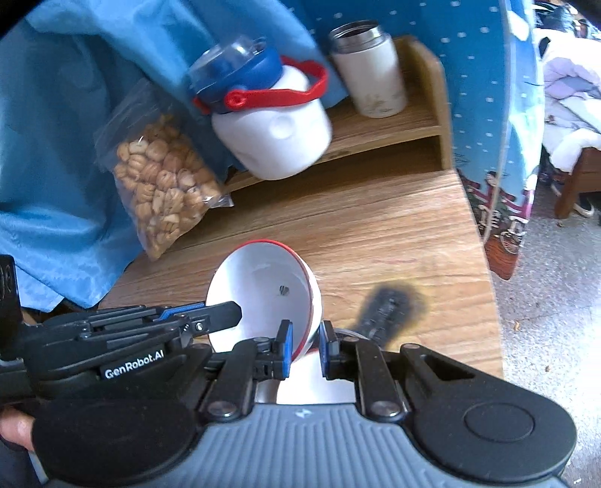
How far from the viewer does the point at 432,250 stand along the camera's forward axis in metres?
0.25

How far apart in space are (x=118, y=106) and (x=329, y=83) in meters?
0.29

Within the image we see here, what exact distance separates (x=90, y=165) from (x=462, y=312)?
1.819 ft

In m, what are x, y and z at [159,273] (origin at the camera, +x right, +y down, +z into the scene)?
(-0.249, 0.024, 0.436)

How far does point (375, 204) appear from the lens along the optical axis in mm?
311

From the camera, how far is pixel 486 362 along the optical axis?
18.2 centimetres

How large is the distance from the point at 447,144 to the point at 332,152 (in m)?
0.13

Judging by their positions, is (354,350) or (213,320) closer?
(354,350)

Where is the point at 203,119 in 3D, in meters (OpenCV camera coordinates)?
(-0.123, -0.171, 0.294)

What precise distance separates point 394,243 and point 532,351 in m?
0.82

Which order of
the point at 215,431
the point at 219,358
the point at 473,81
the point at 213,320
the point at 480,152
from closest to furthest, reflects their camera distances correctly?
the point at 215,431
the point at 219,358
the point at 213,320
the point at 473,81
the point at 480,152

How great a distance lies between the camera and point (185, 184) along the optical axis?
0.30 metres

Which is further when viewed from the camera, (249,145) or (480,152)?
(480,152)

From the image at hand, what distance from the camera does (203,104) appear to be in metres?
0.23

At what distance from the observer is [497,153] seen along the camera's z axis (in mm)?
318

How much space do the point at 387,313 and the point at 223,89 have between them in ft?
0.82

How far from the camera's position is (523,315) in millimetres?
718

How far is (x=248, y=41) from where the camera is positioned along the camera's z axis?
7.58 inches

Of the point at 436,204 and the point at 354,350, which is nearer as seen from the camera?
the point at 354,350

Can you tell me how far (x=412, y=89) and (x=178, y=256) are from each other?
425mm

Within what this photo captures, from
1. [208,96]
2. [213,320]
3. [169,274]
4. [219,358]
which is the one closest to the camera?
[219,358]

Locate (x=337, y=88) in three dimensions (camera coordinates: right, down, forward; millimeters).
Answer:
(38, -194, 273)

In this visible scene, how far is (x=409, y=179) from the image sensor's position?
30.6 centimetres
